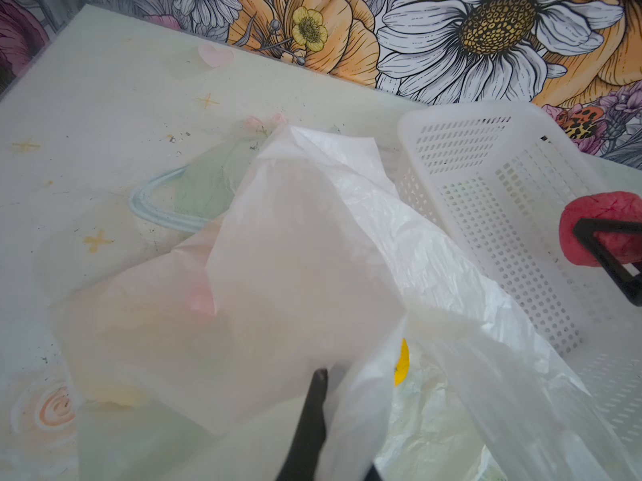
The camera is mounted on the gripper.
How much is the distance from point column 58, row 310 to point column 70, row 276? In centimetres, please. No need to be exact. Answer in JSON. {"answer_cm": 3}
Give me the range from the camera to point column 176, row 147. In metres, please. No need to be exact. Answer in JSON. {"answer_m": 0.34}
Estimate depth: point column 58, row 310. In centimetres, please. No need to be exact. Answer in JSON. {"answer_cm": 25}
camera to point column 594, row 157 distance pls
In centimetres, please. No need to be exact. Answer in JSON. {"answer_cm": 55}
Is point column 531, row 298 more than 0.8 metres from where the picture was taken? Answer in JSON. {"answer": false}
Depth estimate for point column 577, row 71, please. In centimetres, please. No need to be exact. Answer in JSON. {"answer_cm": 44}
